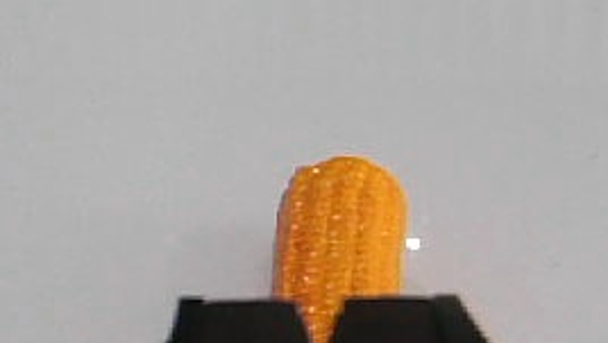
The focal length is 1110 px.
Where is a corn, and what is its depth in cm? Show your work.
Location: (343, 232)
Opposite edges: (276, 259), (405, 267)
Apparent size = √((405 − 276)² + (267 − 259)²) = 129 px
Actual size ≈ 4.3 cm
Distance = focal length × actual size / apparent size = 1110 × 4.3 / 129 = 37.0 cm
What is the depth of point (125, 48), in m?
0.60
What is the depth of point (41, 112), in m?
0.54
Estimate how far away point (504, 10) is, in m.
0.64
